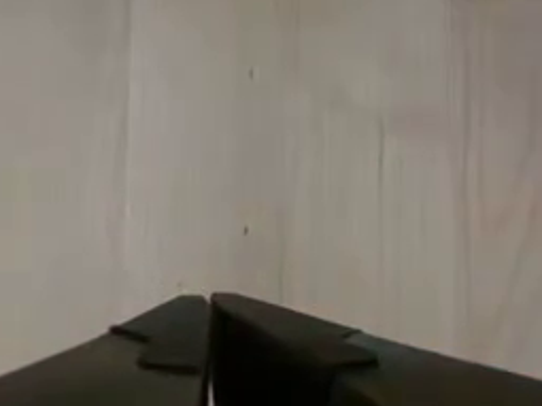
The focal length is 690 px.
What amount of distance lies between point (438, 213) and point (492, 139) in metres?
0.03

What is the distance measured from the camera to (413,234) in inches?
8.08

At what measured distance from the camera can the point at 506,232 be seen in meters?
0.21

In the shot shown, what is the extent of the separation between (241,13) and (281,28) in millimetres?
13

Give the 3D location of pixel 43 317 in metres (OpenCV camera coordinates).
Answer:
(-0.068, 0.035, 0.198)

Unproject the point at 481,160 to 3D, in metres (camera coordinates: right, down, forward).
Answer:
(0.058, -0.012, 0.209)

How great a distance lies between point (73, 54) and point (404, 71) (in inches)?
3.94

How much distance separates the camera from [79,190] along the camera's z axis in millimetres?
204

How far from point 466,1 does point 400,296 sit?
0.292 ft

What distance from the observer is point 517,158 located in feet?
0.69

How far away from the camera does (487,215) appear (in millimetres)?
207

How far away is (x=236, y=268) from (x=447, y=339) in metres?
0.06

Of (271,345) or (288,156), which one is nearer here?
(271,345)

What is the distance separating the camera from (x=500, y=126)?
0.21 m

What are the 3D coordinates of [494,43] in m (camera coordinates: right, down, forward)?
(0.063, -0.046, 0.215)

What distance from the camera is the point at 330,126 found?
209 mm

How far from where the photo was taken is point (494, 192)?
8.19 inches

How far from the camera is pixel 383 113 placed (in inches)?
8.28

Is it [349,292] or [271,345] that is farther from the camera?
[349,292]

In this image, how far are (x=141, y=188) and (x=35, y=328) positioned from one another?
5.3 centimetres

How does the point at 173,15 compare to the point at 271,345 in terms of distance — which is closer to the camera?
the point at 271,345
